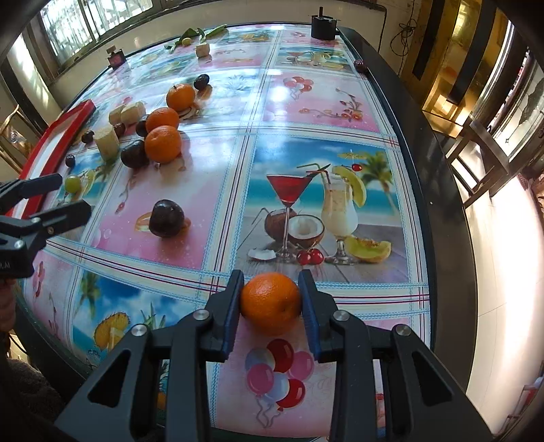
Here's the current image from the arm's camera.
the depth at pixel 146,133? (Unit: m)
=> 0.185 m
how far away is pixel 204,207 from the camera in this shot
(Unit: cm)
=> 15.2 cm
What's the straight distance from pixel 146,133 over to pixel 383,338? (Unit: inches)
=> 10.3 in
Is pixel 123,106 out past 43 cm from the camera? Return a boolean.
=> false
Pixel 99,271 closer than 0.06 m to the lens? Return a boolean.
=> false
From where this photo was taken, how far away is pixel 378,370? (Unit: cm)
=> 9.3 cm
